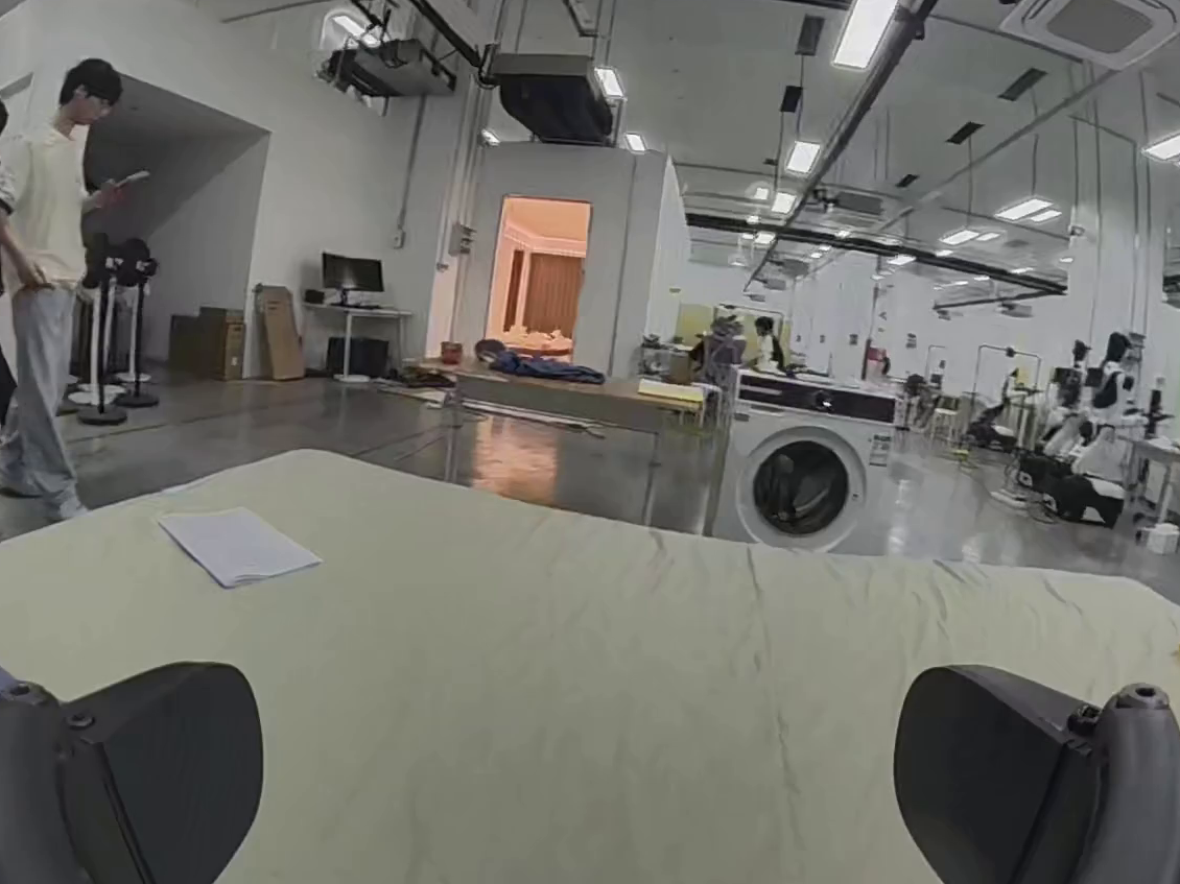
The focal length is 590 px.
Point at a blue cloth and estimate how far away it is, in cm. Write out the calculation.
Pixel: (504, 363)
Edges: (493, 358), (602, 380)
Span in pixels = √((602 - 493)² + (380 - 358)²) = 111 px
Actual span ≈ 38.7 cm
Distance from the camera = focal length · actual span / span in pixels = 590 · 38.7 / 111 = 205.7 cm
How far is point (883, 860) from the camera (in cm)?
33.0
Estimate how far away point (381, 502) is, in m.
1.008
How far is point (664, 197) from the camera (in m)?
6.990
